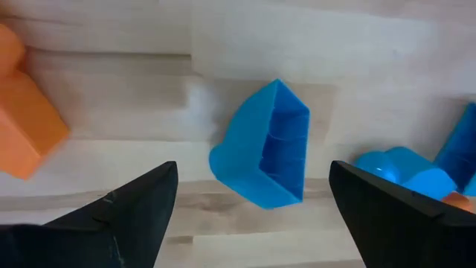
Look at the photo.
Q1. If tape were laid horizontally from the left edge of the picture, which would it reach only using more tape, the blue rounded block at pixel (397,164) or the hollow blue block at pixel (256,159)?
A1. the blue rounded block

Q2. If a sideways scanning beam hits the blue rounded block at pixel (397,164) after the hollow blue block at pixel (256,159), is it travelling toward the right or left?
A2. right

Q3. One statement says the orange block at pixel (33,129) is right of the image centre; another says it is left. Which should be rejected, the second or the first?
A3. the first

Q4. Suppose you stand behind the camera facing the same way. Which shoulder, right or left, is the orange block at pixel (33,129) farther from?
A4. right

